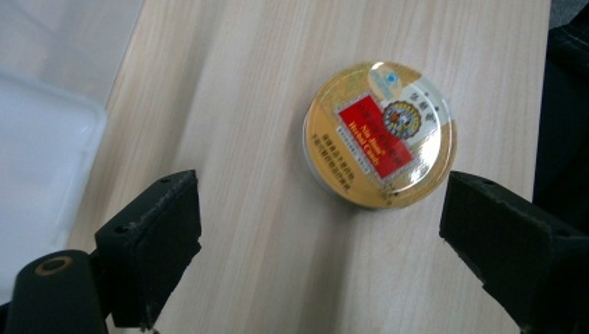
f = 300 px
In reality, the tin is 71 millimeters wide.
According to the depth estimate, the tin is 139 millimeters from the camera.
